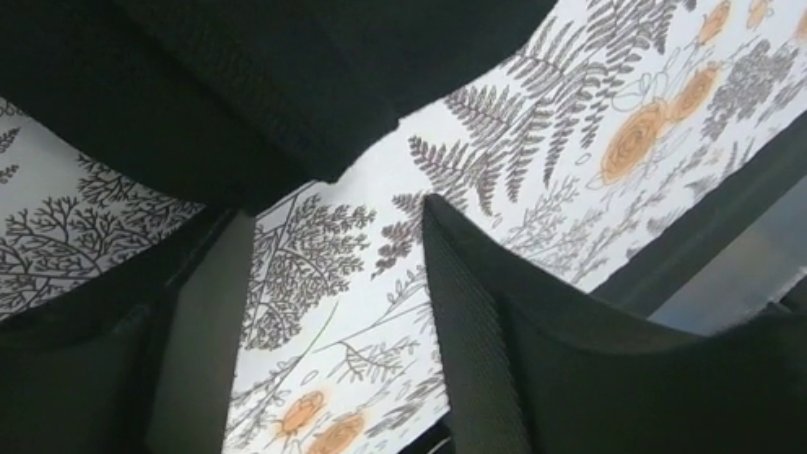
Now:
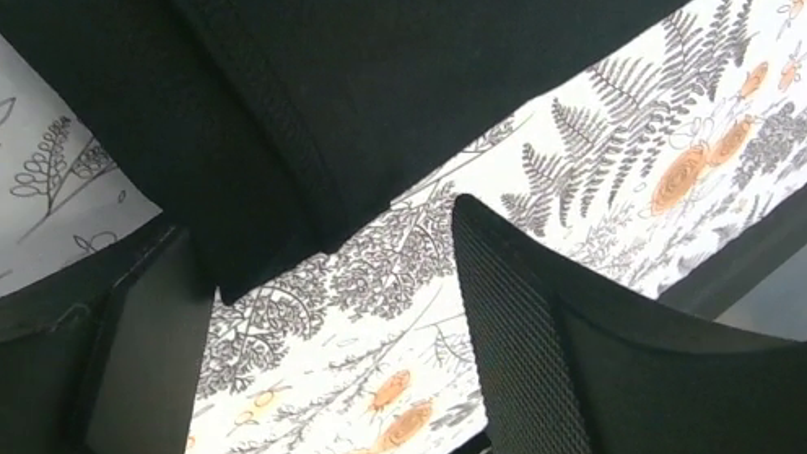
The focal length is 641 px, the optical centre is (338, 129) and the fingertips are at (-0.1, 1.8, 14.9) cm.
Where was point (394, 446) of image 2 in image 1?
out of view
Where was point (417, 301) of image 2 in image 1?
[308, 324]
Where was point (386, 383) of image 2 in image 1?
[292, 408]
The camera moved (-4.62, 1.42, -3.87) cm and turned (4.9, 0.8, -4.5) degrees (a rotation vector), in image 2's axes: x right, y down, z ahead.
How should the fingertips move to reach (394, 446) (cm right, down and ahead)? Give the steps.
Match in image 1: out of view, so can't triangulate
Depth ≈ 28.9 cm
Right of the camera = (x − centre x) × depth ÷ focal length = (394 − 338) × 28.9 ÷ 641 = 2.5 cm
Down from the camera = (y − centre y) × depth ÷ focal length = (446 − 129) × 28.9 ÷ 641 = 14.3 cm
From the fingertips = (right, down, depth) − fingertips = (2.5, 14.3, 28.9) − (-0.1, 1.8, 14.9) = (2.6, 12.5, 14.0) cm
Would the fingertips close on that exact spot? no
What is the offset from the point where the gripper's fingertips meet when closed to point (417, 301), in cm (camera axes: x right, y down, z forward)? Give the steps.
Match in image 1: (308, 324)
Lens distortion: small
Corrected for the turn = (308, 324) rotated by (-4.9, -0.8, 4.5) degrees = (280, 382)
Shift in x = 280 − 417 = -137 px
Pixels from centre = 280 − 338 = -58 px
Depth = (focal length × move right − pixels from centre × move ahead) ÷ shift = (641 × (-4.62) − (-58) × (-3.87)) ÷ (-137) = (-2961.42 − 224.46) ÷ (-137) = -3185.88 ÷ (-137) = 23.3 cm
Right of the camera = (x − centre x) × depth ÷ focal length = (417 − 338) × 23.3 ÷ 641 = 2.9 cm
Down from the camera = (y − centre y) × depth ÷ focal length = (301 − 129) × 23.3 ÷ 641 = 6.3 cm
From the fingertips = (right, down, depth) − fingertips = (2.9, 6.3, 23.3) − (-0.1, 1.8, 14.9) = (3.0, 4.5, 8.4) cm
Would the fingertips close on that exact spot? no
